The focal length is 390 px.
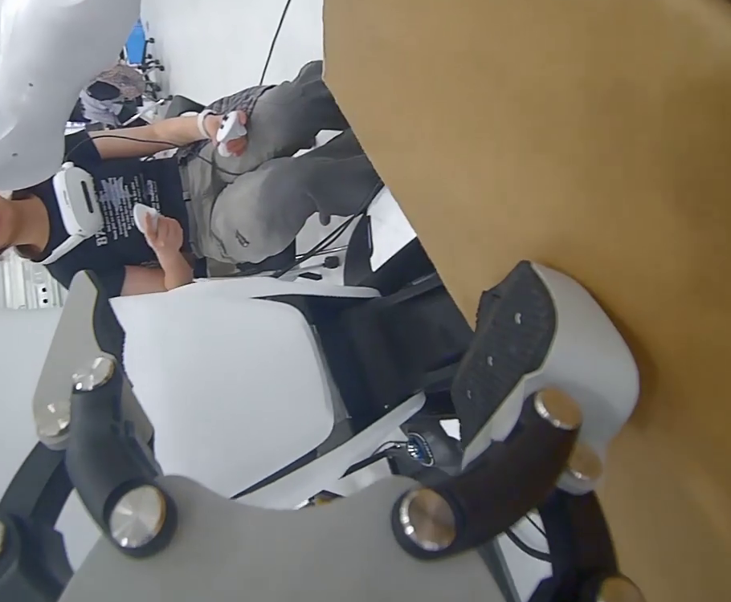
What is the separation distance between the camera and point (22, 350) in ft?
0.772

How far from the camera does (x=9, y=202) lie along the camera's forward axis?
2.212ft

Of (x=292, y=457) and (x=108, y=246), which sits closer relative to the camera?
(x=292, y=457)

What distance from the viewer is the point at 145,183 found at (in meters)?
0.884

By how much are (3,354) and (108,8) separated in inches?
10.84

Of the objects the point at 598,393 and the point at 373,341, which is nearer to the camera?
the point at 598,393

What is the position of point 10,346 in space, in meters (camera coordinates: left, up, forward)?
(0.251, -0.036, 0.233)

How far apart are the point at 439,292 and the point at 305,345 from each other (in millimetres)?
377

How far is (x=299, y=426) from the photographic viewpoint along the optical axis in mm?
348

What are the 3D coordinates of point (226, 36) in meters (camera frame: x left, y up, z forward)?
(0.845, 1.611, 2.056)

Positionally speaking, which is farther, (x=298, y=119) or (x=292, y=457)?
(x=298, y=119)

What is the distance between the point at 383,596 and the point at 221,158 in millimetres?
939

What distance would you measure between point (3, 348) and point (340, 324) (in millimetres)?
517

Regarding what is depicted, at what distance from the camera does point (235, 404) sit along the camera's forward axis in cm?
30.8

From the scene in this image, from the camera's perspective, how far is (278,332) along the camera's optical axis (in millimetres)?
359

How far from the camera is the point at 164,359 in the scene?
280 millimetres

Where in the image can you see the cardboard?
[562, 87]

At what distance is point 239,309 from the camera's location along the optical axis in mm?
347
